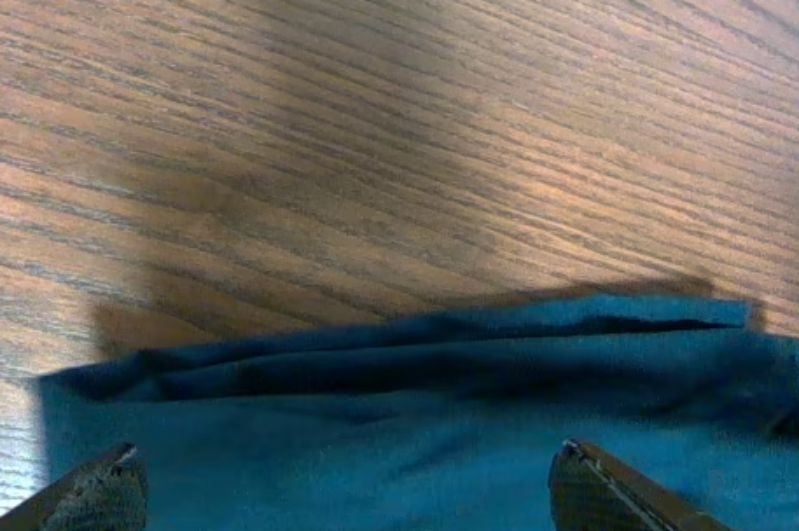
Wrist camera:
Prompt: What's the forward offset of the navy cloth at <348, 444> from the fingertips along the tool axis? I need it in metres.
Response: 0.066 metres

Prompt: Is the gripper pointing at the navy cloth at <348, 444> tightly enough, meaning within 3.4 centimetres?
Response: no

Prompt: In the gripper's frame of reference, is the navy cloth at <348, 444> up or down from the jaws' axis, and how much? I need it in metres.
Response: 0.055 metres down

